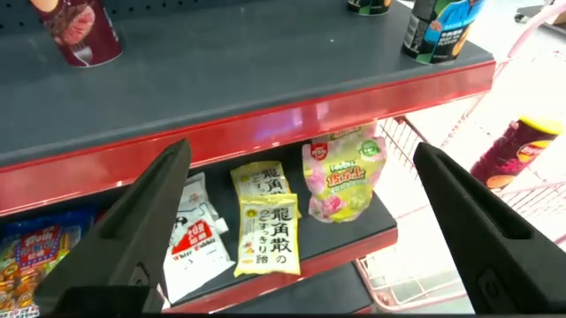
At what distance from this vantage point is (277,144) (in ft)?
0.986

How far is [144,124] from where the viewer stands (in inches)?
10.53

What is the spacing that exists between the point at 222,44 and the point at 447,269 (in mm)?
1140

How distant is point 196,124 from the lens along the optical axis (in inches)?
10.76

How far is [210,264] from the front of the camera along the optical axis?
0.573 meters

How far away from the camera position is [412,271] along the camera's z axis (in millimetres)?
1073

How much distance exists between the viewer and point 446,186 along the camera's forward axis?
105mm

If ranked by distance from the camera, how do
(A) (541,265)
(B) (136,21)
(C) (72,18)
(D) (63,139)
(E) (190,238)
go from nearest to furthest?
(A) (541,265) → (D) (63,139) → (C) (72,18) → (B) (136,21) → (E) (190,238)

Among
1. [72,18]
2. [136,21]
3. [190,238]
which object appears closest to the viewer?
[72,18]

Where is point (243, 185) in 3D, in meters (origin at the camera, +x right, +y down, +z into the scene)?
(-0.090, 0.052, 0.707)

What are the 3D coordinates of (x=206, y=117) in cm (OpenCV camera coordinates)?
(-7.0, -4.4, 27.4)

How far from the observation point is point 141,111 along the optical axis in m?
0.282

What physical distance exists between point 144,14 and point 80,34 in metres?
0.154

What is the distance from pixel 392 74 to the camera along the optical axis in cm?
31.4

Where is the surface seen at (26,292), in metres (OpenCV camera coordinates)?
(-0.459, 0.232, 0.529)

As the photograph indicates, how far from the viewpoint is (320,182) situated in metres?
0.584

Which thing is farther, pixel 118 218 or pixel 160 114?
pixel 160 114

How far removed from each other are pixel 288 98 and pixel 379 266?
2.947 feet

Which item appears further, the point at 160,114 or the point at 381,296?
the point at 381,296

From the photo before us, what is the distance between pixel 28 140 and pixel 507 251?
1.112ft

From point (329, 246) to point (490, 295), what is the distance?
0.560 metres

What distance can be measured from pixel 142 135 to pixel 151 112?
0.095 ft

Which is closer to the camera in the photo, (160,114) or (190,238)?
(160,114)
